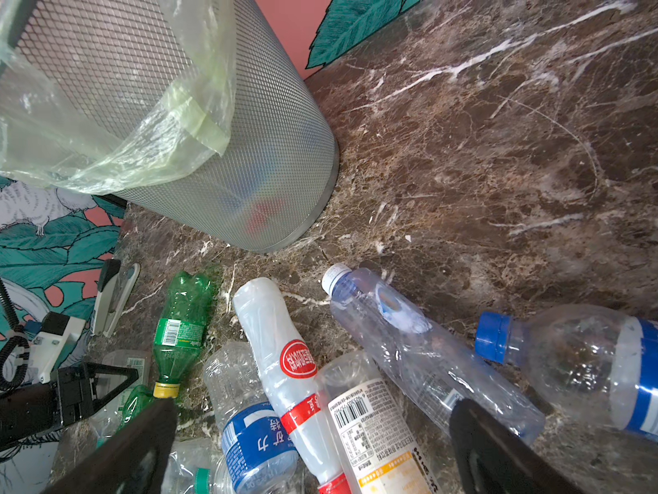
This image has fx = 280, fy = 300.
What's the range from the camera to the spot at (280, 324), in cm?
The spot at (280, 324) is at a depth of 27.7cm.
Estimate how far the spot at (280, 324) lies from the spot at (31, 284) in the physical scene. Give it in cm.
Straight-line distance, the spot at (31, 284) to the spot at (280, 324): 69.5cm.
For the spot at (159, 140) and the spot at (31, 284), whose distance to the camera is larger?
Of the spot at (159, 140) and the spot at (31, 284), the camera is farther from the spot at (31, 284).
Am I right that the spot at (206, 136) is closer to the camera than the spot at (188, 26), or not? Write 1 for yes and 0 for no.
0
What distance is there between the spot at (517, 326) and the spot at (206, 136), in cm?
The spot at (517, 326) and the spot at (206, 136) are 25.1cm apart.
